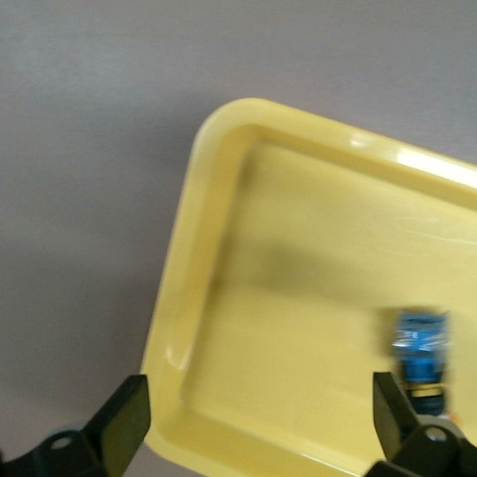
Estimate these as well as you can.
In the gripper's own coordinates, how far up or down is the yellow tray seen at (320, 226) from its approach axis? up 6 cm
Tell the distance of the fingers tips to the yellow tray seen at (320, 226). 12 cm
